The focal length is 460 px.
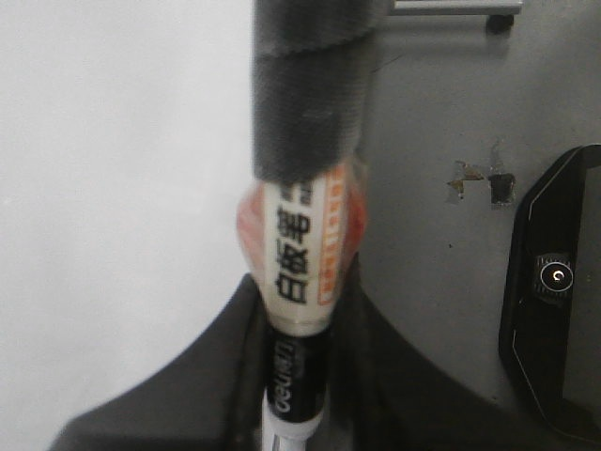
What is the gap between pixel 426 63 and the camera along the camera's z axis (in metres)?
1.136

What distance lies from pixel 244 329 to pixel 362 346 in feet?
0.077

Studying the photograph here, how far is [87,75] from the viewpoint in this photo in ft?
0.981

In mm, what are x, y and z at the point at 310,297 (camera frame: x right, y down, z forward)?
(2, 20, 101)

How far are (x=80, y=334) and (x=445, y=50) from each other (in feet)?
3.513

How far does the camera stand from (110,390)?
1.005ft

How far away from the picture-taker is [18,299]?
27.6 cm

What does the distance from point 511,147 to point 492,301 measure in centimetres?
33.9

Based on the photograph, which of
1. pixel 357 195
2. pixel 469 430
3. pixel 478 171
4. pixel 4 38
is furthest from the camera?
pixel 478 171

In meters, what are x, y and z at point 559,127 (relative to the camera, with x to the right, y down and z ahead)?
(0.555, -0.167, 1.000)

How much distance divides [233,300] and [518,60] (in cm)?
114.3

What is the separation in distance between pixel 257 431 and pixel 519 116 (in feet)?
3.615

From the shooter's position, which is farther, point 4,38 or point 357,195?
point 4,38

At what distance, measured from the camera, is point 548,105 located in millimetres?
1020

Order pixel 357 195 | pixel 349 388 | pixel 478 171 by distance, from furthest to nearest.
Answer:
pixel 478 171 > pixel 357 195 > pixel 349 388

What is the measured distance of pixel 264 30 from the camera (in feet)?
0.246

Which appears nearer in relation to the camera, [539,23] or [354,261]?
[354,261]

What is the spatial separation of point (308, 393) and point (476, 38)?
45.87 inches

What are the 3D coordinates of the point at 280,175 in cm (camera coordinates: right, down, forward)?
(-0.4, -0.6, 8.9)

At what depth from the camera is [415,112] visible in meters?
1.116

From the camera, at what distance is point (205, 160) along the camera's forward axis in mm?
345

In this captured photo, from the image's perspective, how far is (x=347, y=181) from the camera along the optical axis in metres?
0.093

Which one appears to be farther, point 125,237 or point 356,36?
point 125,237
